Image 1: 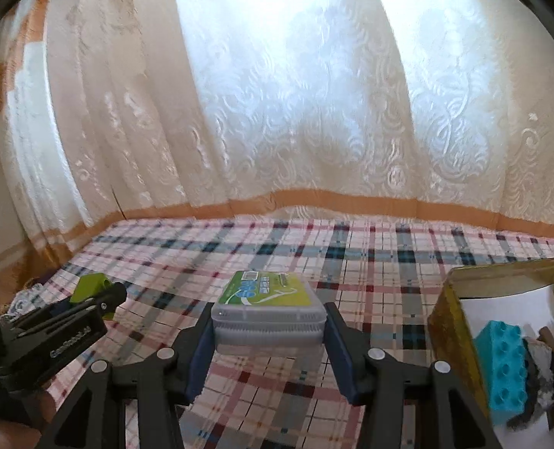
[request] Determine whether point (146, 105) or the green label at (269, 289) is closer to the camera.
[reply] green label at (269, 289)
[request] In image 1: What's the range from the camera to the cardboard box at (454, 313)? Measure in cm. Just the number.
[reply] 11.2
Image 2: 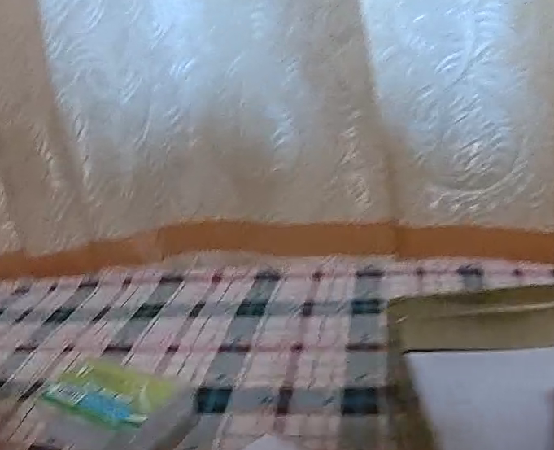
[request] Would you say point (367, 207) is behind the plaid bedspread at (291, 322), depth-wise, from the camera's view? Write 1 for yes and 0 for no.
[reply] 1
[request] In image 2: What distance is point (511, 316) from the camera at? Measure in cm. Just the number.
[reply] 25.7
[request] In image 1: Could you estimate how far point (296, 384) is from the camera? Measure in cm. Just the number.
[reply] 13.6
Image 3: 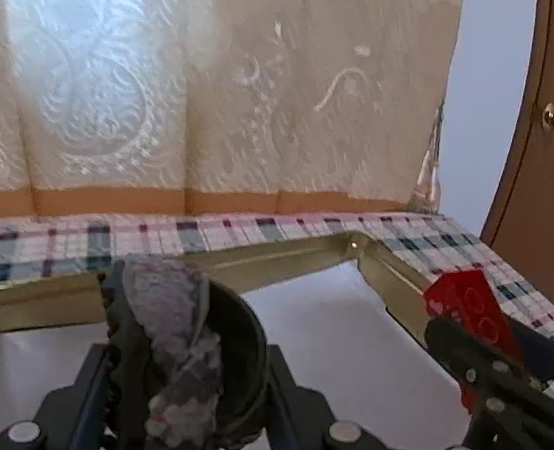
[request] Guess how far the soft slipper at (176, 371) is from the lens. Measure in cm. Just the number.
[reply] 9.1
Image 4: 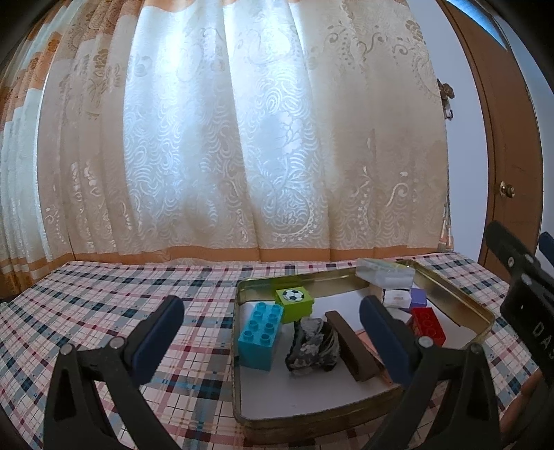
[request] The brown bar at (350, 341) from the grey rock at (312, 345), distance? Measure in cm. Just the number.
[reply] 4.1
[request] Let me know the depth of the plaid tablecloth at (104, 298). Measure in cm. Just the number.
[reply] 29.8
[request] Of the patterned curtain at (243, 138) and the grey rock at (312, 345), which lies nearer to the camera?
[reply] grey rock
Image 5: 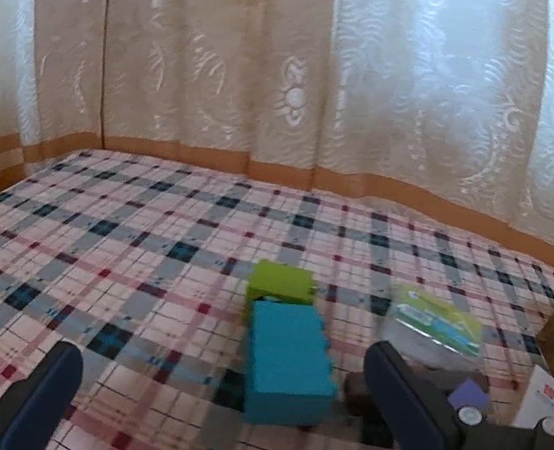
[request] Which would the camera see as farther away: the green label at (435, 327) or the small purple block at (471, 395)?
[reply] green label
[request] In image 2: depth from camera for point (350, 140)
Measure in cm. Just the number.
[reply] 39.4
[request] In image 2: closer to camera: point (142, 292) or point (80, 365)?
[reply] point (80, 365)
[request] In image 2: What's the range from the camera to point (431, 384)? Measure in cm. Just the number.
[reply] 23.7
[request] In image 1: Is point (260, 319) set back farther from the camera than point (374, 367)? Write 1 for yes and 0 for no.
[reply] 1
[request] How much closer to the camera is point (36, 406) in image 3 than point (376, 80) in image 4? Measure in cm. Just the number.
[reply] 14.2
